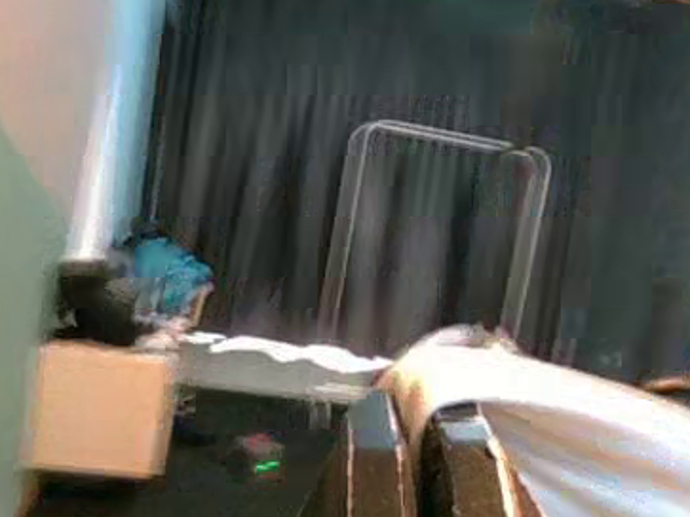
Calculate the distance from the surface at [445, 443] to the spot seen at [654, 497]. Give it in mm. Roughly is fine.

approx. 51 millimeters

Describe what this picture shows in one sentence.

A blurry, tilted view shows two gripper fingers by a large pale piece of fabric, with a metal frame in front of a dark curtain-like backdrop and a tan box with blue and dark items near it on the left.

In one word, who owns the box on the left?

Unknown

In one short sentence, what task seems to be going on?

The gripper seems to be handling a piece of pale cloth.

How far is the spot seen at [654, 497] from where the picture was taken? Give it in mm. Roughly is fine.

approx. 118 millimeters

